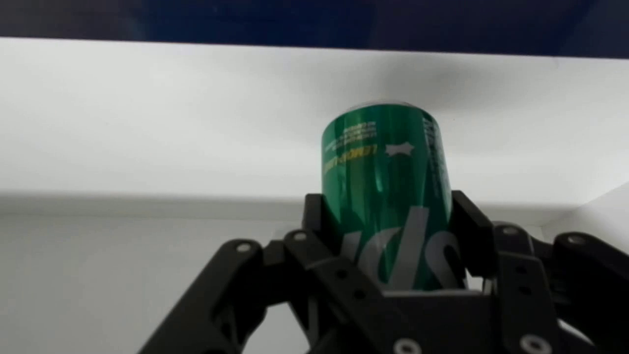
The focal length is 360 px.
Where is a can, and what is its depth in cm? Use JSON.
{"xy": [385, 172], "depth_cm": 13.9}
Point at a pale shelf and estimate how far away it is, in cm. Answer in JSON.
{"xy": [172, 123], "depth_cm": 29.3}
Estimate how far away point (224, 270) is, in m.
0.10
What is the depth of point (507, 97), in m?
0.26
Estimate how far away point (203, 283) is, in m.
0.10
